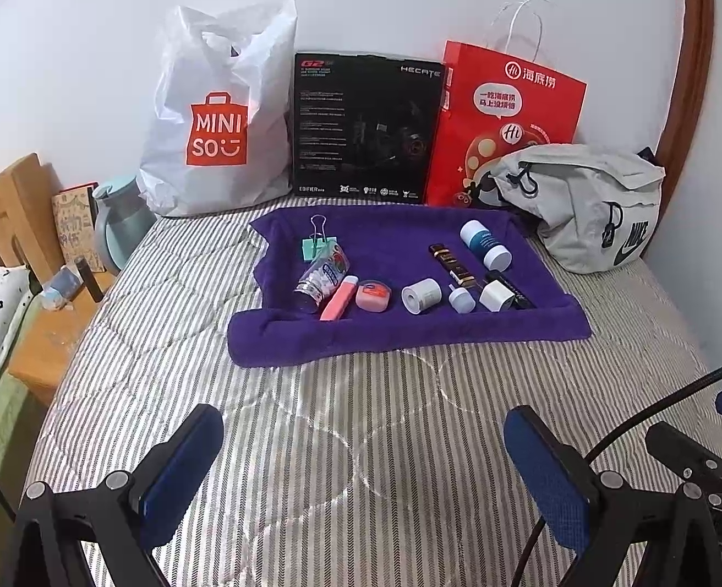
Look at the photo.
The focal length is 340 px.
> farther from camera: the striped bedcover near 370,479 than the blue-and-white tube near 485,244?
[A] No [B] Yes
A
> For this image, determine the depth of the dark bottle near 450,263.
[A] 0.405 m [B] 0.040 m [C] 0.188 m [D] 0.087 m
A
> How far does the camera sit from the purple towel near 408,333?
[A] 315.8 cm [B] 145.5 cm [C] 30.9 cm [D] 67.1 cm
C
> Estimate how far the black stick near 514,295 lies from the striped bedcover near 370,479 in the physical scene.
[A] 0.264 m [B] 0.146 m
A
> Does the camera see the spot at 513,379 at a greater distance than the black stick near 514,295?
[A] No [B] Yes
A
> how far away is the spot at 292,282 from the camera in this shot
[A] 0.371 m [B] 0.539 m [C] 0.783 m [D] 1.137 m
A
